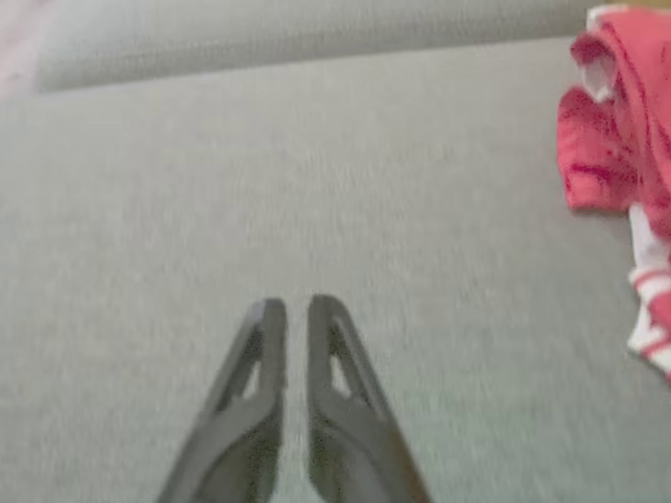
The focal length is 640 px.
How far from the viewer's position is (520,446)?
0.192 meters

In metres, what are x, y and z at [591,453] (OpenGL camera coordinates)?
(0.075, -0.059, -0.190)

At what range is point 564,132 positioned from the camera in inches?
12.19

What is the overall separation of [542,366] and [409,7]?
43.5cm

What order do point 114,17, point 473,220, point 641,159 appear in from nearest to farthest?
point 641,159 < point 473,220 < point 114,17

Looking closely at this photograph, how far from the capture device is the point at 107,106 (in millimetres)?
387

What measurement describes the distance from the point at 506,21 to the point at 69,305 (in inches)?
18.27

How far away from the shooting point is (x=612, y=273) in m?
0.242

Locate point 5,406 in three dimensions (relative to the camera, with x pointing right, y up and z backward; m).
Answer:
(-0.113, -0.053, -0.209)

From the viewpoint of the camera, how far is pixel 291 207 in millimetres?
281

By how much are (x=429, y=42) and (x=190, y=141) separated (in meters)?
0.304

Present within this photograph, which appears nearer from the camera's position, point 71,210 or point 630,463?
point 630,463

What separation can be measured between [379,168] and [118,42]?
0.386 m

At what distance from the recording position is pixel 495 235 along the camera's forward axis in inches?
10.27

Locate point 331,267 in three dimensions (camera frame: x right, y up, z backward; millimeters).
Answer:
(-2, -6, -250)

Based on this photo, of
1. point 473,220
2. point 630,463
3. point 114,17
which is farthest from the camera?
point 114,17

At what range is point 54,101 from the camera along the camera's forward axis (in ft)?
1.343

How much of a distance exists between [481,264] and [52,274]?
17.4 centimetres

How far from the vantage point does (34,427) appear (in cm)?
20.3

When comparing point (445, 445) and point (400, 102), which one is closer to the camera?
point (445, 445)

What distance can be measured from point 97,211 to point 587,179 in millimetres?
214

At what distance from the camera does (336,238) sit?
0.264 m

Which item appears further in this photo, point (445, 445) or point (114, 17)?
point (114, 17)
